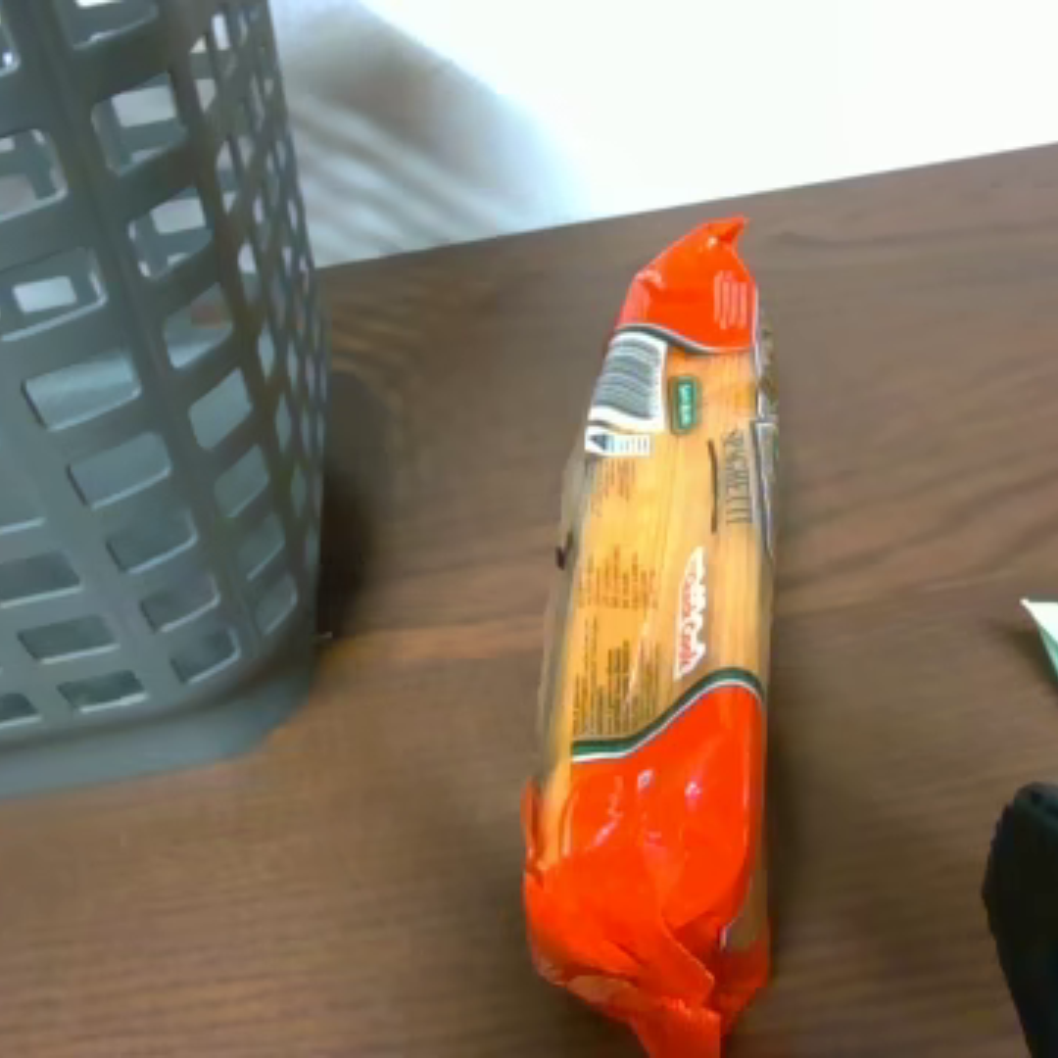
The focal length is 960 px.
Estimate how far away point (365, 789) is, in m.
0.285
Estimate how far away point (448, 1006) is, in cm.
23.1
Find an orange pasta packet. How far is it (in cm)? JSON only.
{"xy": [645, 797], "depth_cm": 19.9}
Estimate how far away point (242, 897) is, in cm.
26.3
